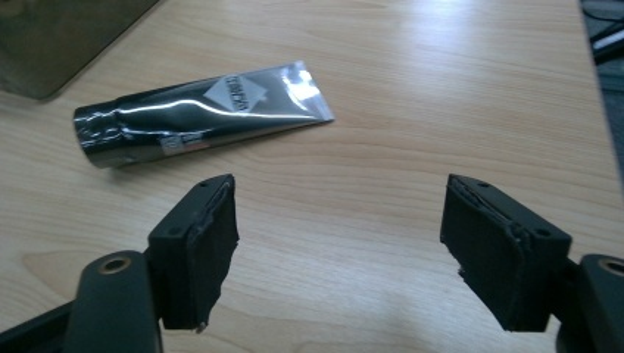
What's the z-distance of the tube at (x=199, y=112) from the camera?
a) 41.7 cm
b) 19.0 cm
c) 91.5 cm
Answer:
b
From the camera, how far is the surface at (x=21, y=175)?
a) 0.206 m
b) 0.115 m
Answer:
a
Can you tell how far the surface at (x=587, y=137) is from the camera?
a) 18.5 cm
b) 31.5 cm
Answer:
a
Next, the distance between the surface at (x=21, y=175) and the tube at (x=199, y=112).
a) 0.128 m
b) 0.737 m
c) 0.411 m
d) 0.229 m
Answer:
a
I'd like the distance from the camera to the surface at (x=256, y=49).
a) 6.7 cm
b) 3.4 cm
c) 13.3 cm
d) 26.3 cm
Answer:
d
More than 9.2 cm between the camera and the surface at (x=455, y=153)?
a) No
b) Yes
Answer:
b
